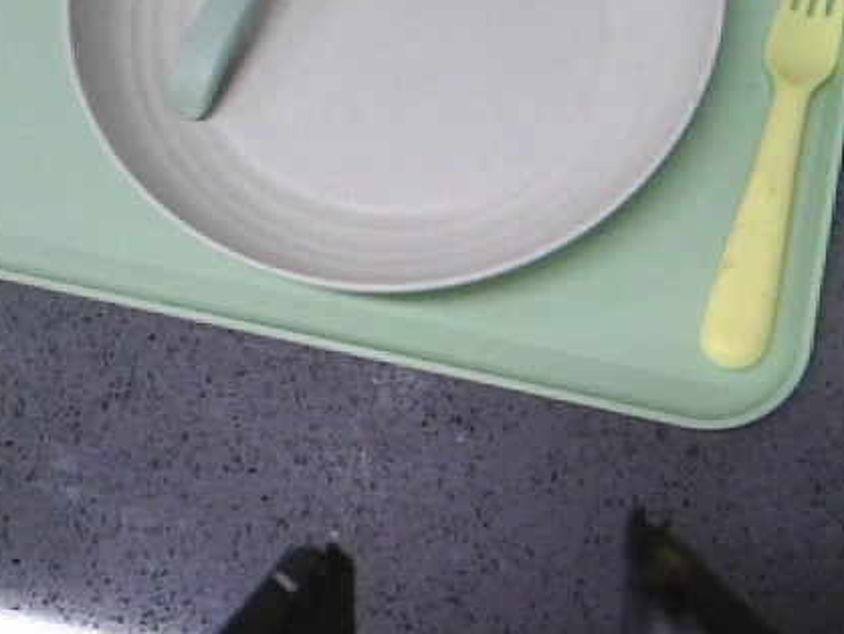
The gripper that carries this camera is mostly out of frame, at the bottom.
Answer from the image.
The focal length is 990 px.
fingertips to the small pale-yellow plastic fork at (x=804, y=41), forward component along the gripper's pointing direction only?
27.8 cm.
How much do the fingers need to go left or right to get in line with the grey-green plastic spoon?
9.0 cm left.
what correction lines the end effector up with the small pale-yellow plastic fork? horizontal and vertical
11.7 cm right, then 4.6 cm up.
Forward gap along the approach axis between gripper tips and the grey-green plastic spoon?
27.4 cm.
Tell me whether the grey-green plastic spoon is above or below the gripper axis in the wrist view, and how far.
5.0 cm up.
